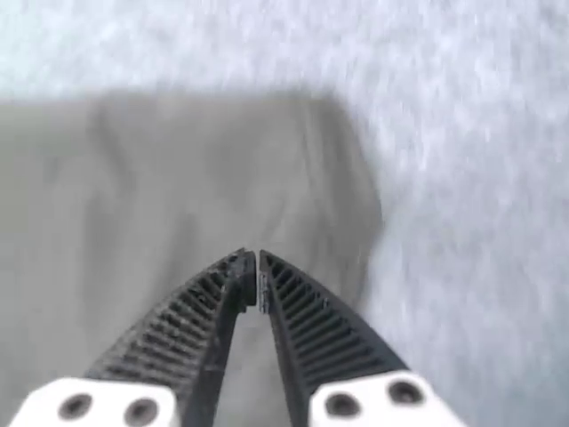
The z-distance from the camera to pixel x=110, y=151 is 17.4 cm.
Pixel x=132, y=91 appears at a camera distance of 17.1 cm.
The straight-line distance between pixel x=110, y=151 and pixel x=353, y=257 is 11.4 cm.
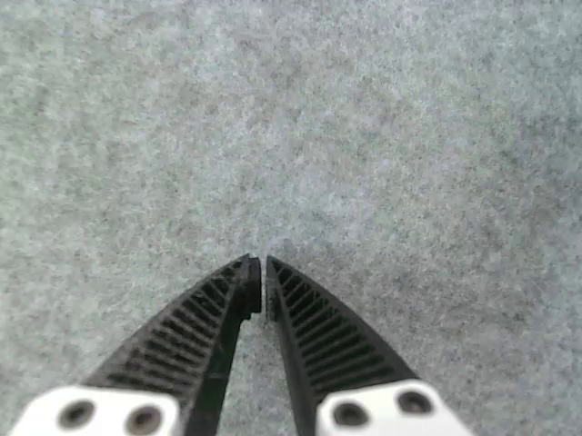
The z-distance from the camera to pixel x=36, y=85 is 13.3 cm.
Pixel x=450, y=21 appears at a camera distance of 14.5 cm.
The straight-line distance between pixel x=374, y=18 and pixel x=36, y=85 is 11.4 cm.
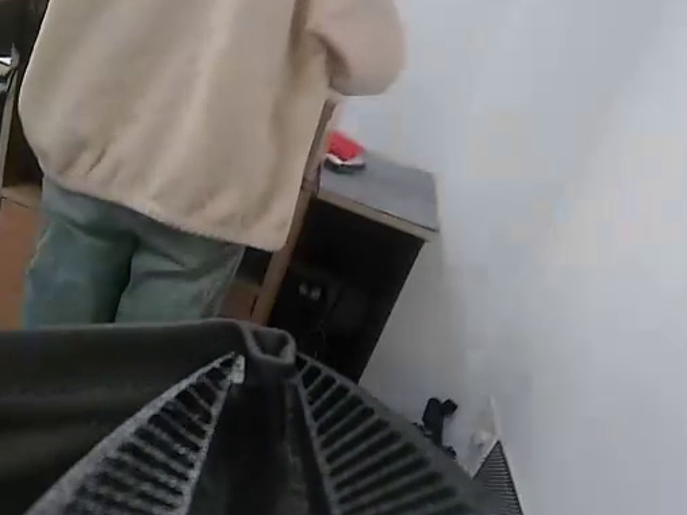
The z-distance from the camera to pixel x=99, y=500 is 8.4 cm.
Pixel x=637, y=135 appears at a camera distance of 137.1 cm.
The straight-line distance between pixel x=637, y=135 and pixel x=122, y=304 is 112.1 cm.
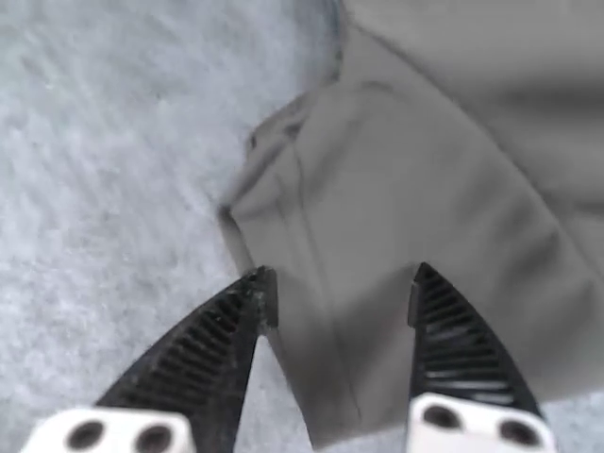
The z-distance from the camera to pixel x=220, y=379 is 8.8 cm.
Pixel x=435, y=199 appears at a camera distance of 12.5 cm.
The straight-line distance between pixel x=333, y=111 and pixel x=183, y=400 is 7.6 cm.
